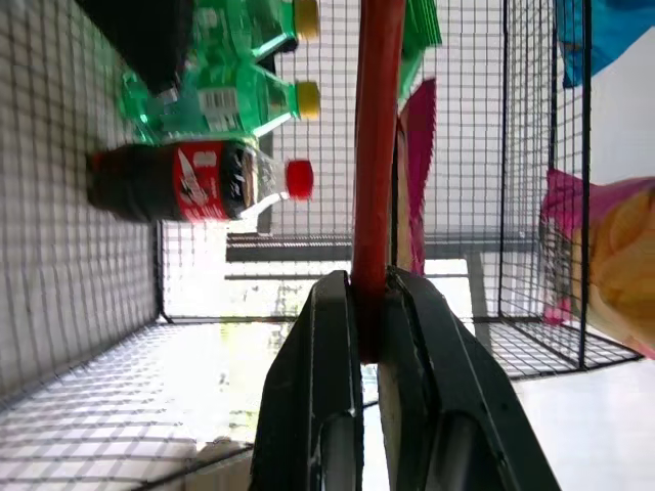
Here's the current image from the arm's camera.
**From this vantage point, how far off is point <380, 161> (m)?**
About 0.080 m.

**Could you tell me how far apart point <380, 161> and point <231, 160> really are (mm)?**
About 223 mm.

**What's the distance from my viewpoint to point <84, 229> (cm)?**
About 27.8 cm.

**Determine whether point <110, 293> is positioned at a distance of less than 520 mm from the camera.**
Yep.

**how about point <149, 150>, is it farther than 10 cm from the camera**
Yep.

